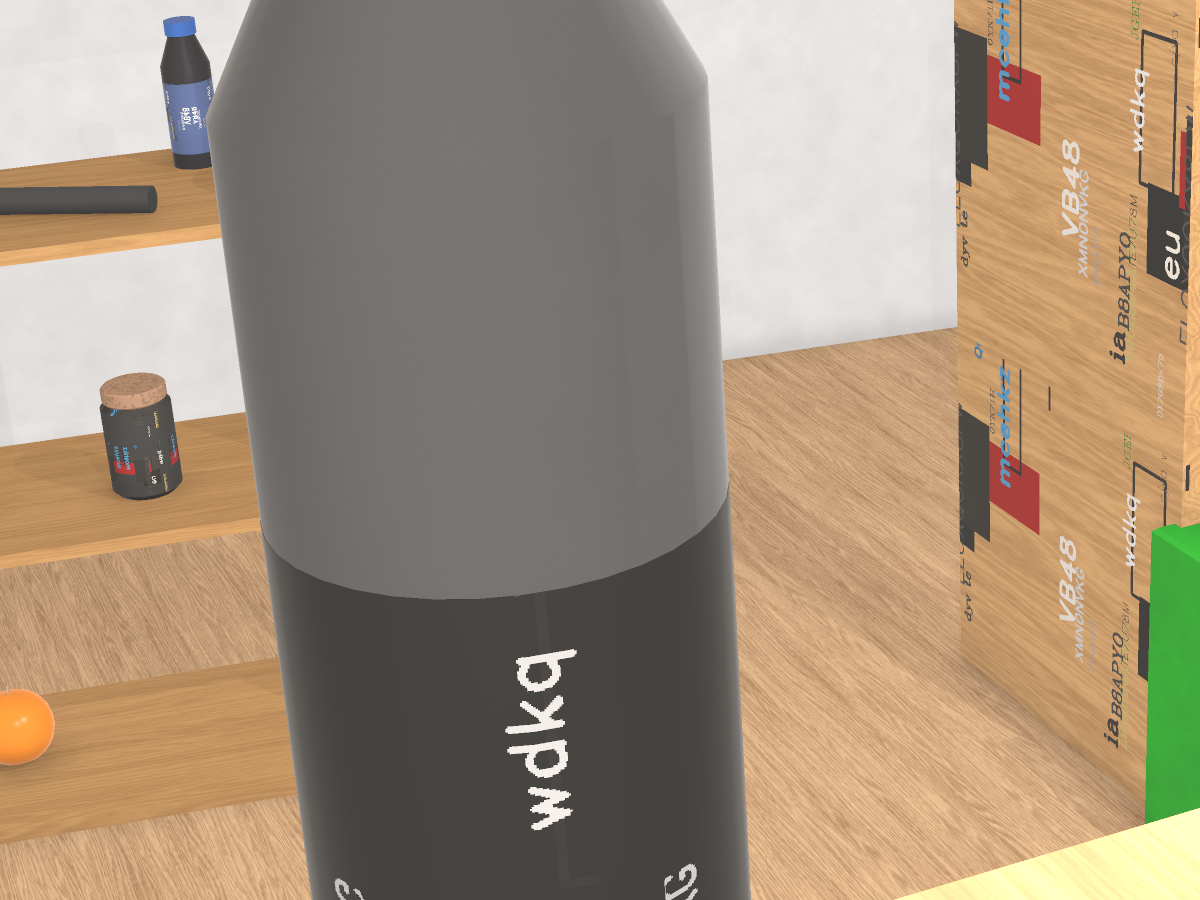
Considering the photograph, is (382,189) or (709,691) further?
(709,691)

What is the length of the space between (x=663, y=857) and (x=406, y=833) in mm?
48

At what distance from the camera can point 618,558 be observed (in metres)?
0.420

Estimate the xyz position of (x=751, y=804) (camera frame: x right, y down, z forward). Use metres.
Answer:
(0.145, 0.339, 2.322)

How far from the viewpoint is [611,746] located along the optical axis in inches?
17.04

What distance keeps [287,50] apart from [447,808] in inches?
5.38

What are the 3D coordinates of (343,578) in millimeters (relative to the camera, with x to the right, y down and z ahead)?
(-45, 22, 423)

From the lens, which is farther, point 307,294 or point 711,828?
point 711,828

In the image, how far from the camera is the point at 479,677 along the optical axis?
0.422m

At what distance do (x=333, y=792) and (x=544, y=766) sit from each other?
44mm

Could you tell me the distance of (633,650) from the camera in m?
0.429

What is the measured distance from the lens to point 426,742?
1.409 ft

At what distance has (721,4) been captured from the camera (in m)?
3.207

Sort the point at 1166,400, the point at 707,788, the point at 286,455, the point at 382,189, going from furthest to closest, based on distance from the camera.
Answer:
the point at 1166,400
the point at 707,788
the point at 286,455
the point at 382,189

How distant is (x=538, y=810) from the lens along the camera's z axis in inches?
17.05

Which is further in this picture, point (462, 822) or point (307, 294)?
point (462, 822)

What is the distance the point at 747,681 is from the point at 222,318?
1031mm

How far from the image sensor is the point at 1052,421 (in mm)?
2276

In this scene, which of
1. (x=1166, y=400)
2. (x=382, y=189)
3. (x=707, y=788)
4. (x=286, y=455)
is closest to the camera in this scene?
(x=382, y=189)

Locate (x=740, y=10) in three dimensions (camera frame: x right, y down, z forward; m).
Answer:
(0.186, -0.582, 3.215)

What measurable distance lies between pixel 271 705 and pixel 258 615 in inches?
9.57

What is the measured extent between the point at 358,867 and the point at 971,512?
81.18 inches

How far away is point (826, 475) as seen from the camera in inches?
118.71
